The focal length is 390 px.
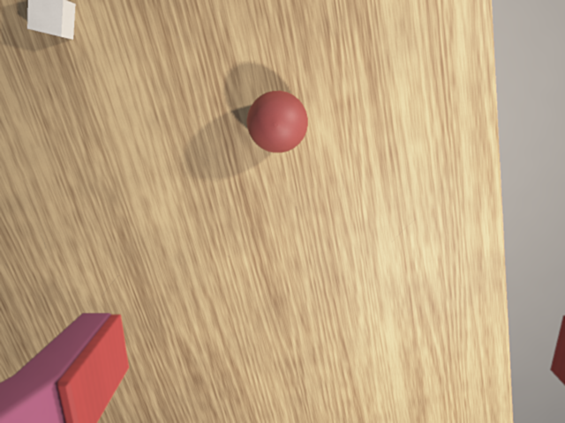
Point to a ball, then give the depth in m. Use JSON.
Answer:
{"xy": [277, 122], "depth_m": 0.296}

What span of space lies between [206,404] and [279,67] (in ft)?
1.211

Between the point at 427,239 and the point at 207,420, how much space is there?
32.2 centimetres

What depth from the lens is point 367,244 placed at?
37.9 cm

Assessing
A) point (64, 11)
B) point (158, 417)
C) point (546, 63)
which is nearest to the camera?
point (64, 11)

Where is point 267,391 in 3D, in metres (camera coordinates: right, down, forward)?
(-0.017, 0.202, 0.434)

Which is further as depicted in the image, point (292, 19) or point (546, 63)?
point (546, 63)

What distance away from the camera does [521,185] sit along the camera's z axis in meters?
1.151

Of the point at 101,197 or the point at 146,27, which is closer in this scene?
the point at 146,27

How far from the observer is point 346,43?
0.325 metres

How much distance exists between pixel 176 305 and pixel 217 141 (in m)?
0.177

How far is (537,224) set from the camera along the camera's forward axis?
3.889 ft

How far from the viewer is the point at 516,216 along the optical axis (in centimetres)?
118.0

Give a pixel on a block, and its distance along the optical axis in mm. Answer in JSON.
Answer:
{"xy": [52, 17], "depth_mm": 308}

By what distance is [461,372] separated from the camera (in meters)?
0.421

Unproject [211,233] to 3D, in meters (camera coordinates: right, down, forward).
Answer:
(-0.069, 0.021, 0.379)

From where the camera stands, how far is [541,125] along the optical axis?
3.603ft

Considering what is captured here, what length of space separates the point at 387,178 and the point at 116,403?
1.281 feet

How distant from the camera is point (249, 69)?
1.093ft
